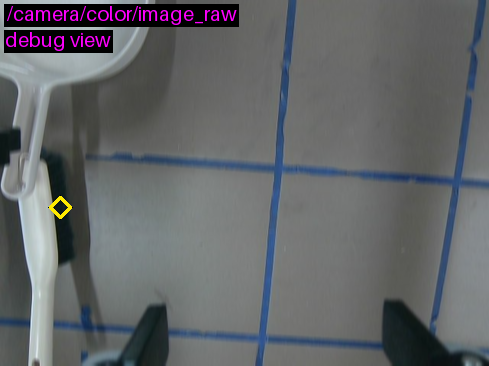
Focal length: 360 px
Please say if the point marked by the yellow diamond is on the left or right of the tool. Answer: left
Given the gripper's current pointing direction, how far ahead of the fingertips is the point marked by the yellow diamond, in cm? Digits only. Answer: 29.3
